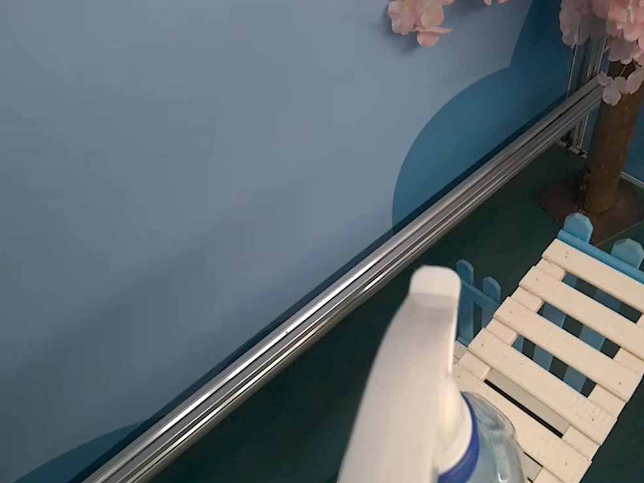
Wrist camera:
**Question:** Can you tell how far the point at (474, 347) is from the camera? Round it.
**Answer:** Roughly 11 in

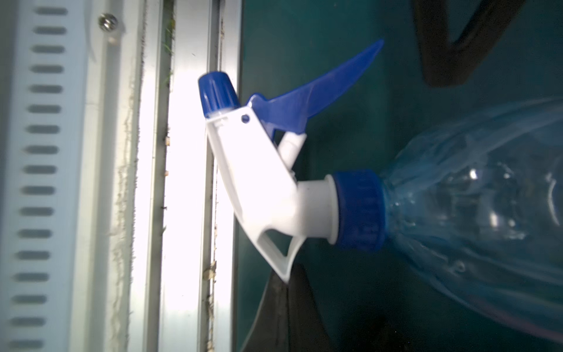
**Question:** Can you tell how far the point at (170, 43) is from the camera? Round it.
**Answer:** Roughly 5 in

